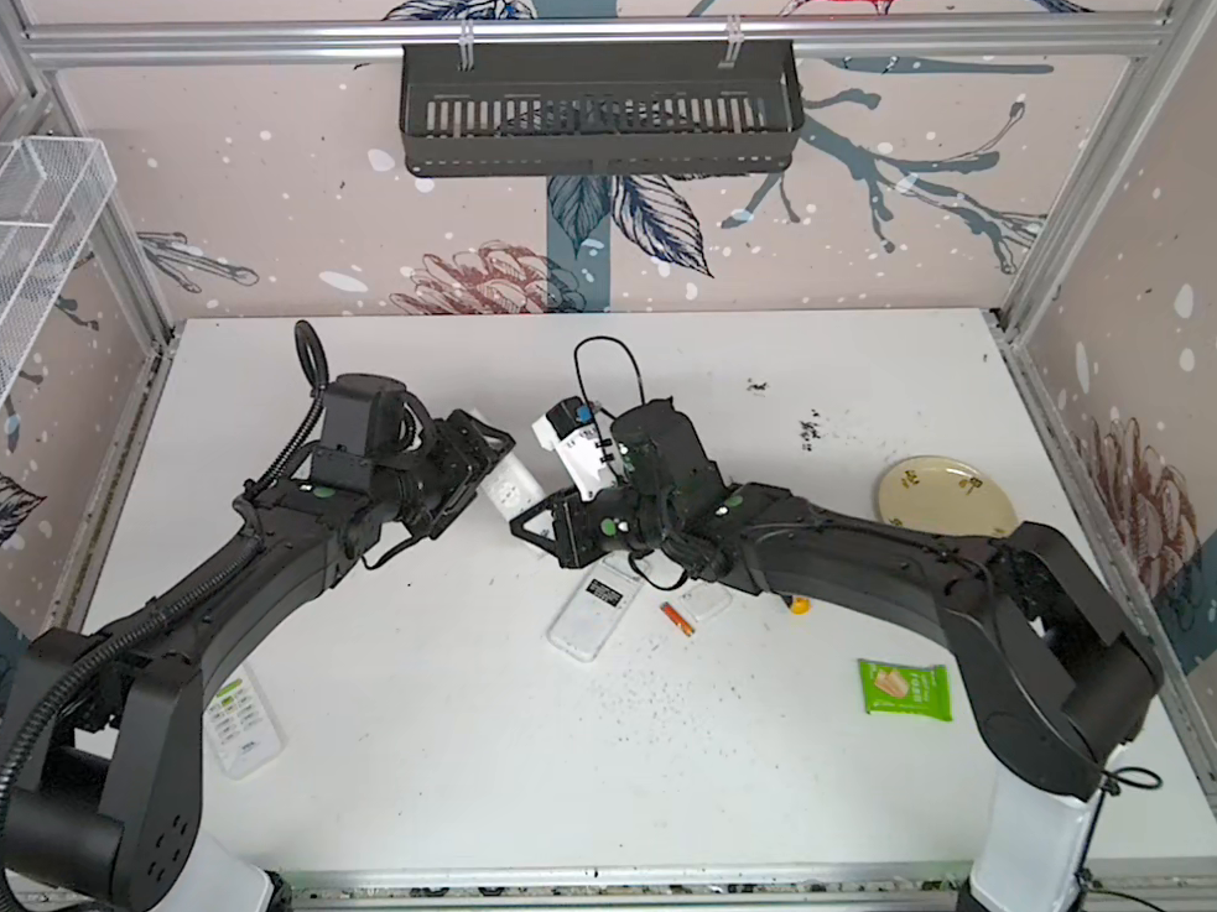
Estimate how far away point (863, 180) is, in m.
1.114
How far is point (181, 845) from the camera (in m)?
0.477
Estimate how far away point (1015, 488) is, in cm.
105.6
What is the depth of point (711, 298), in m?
1.244
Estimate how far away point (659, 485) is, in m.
0.715
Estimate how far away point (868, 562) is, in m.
0.581
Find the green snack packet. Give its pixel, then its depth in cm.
(915, 689), 88.4 cm
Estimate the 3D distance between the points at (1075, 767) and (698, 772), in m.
0.424
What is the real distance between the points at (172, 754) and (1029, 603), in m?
0.490
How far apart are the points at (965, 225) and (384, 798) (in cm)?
97.1
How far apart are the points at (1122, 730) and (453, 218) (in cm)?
88.2
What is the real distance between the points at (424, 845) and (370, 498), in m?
0.350
